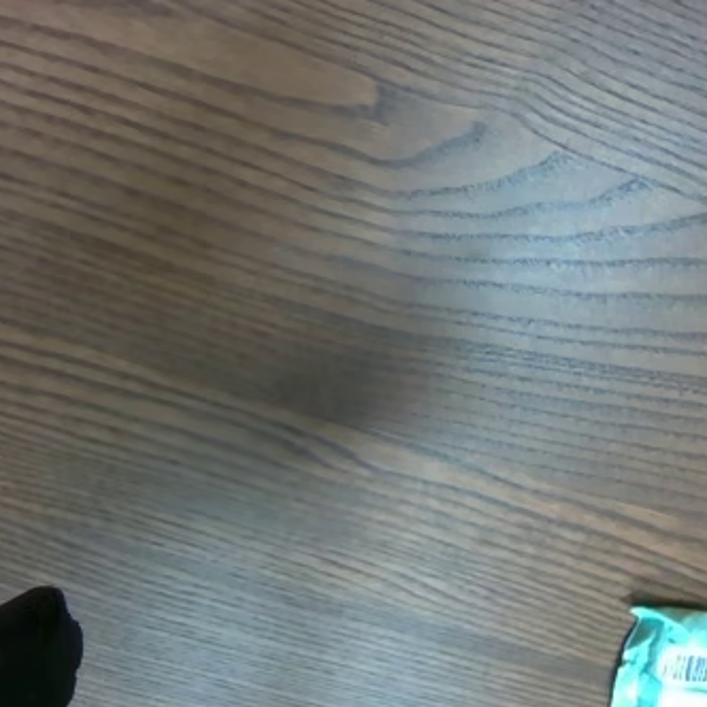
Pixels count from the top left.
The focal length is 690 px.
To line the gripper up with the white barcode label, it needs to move 120 millimeters to the right.
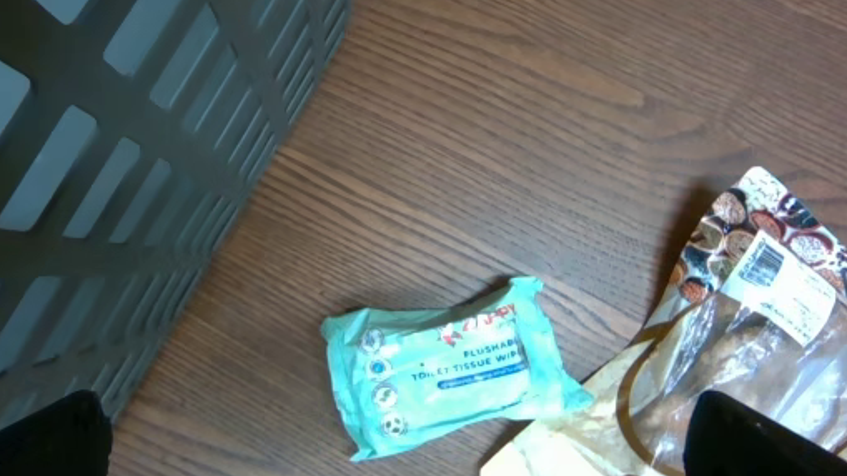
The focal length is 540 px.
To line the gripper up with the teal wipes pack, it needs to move 36 millimeters to the right.
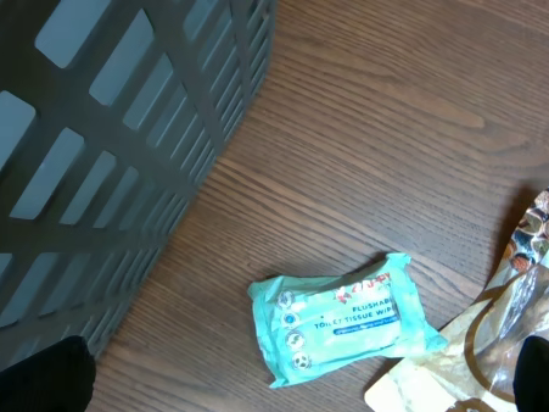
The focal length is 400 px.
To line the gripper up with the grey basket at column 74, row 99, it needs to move 60 millimeters to the left.
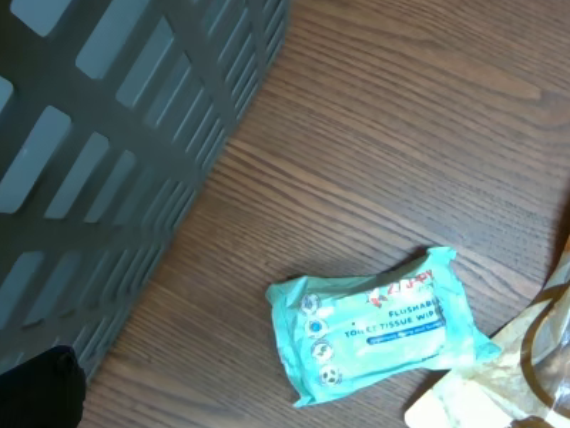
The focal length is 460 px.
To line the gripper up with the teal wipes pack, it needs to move 34 millimeters to the right.
